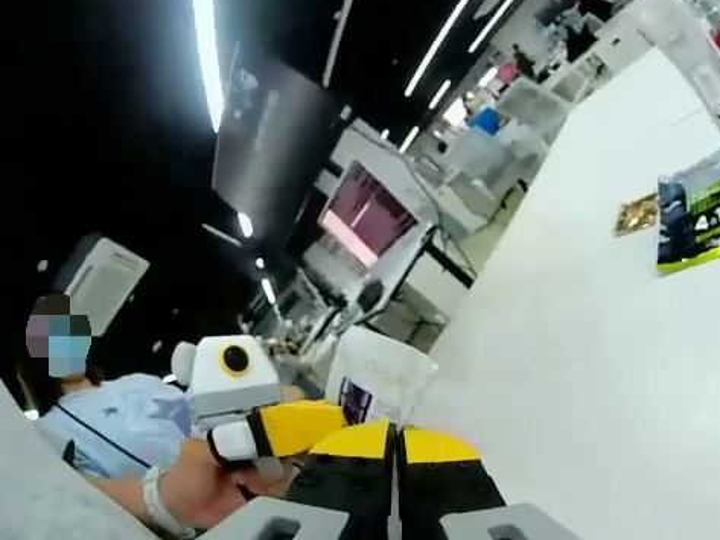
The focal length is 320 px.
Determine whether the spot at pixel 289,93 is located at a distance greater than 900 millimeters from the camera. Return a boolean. false
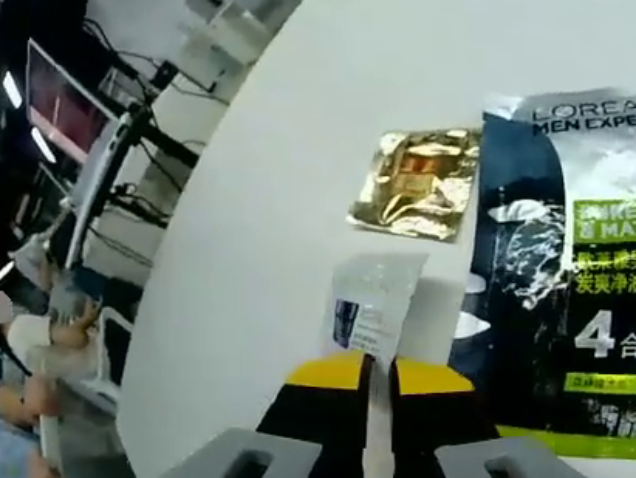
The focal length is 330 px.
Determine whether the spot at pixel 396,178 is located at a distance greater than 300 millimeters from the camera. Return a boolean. false
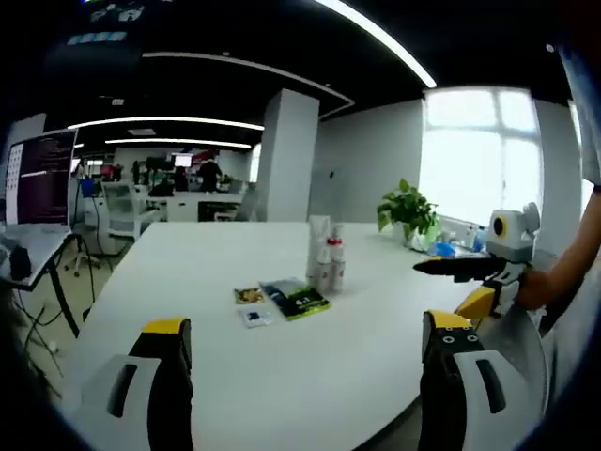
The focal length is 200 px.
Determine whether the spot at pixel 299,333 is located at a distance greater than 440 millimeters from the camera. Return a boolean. false
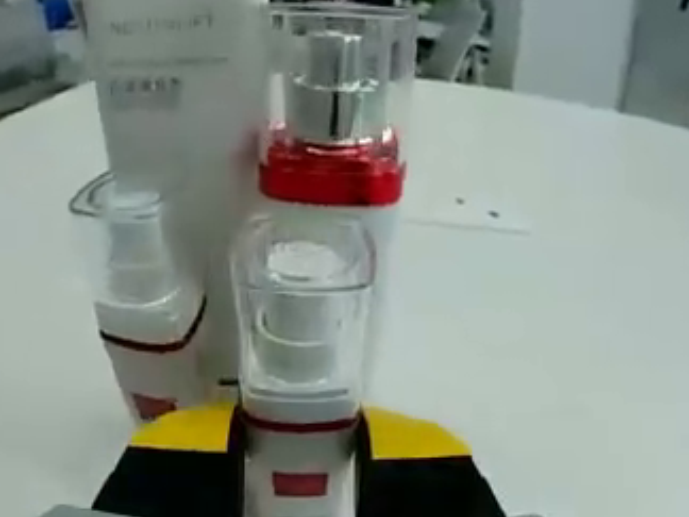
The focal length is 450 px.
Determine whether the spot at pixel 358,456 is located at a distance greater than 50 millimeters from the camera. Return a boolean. true
